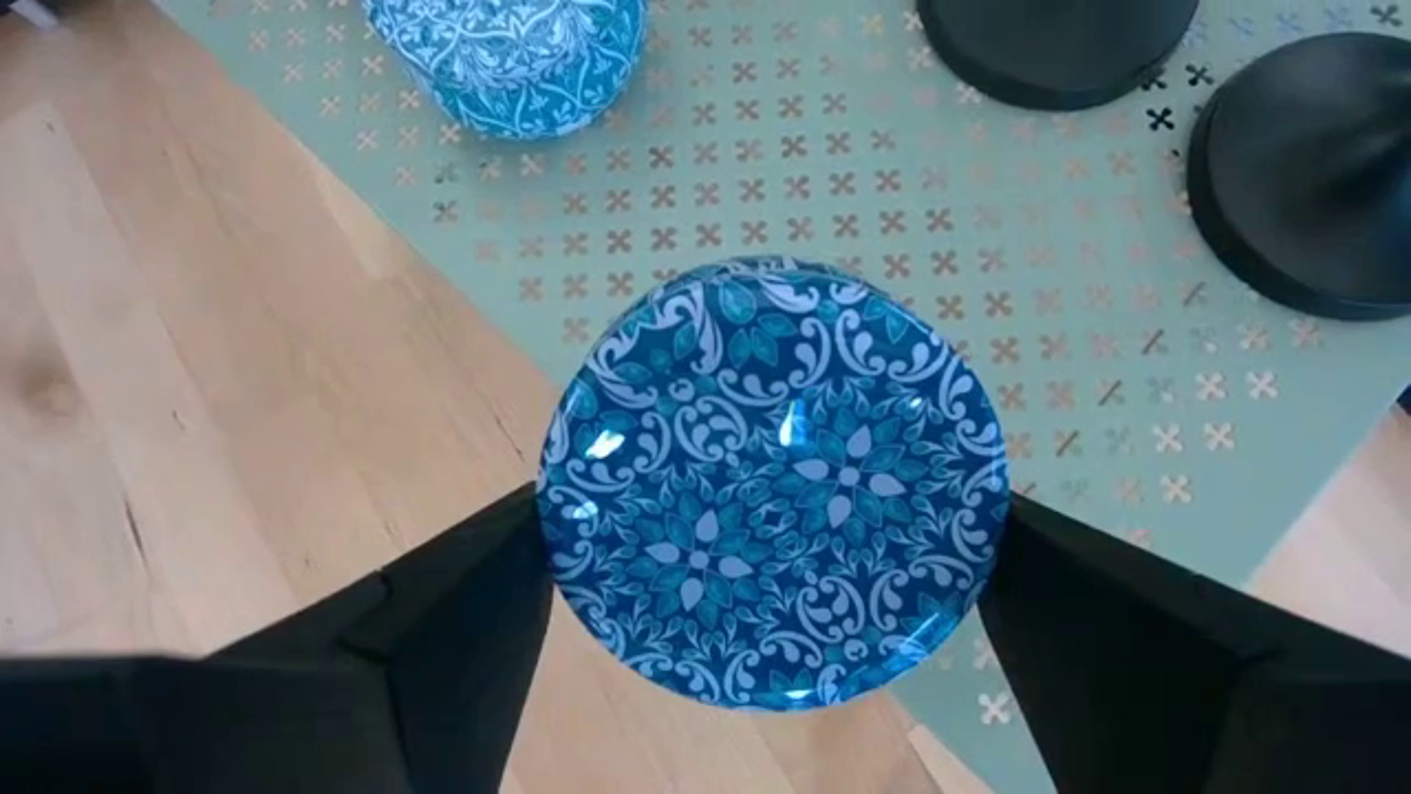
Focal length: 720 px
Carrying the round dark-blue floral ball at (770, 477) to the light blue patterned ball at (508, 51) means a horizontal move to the left in the frame.
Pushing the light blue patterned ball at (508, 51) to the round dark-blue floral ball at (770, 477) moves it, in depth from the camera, closer
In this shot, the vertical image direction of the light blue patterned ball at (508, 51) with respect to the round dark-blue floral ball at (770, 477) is up.
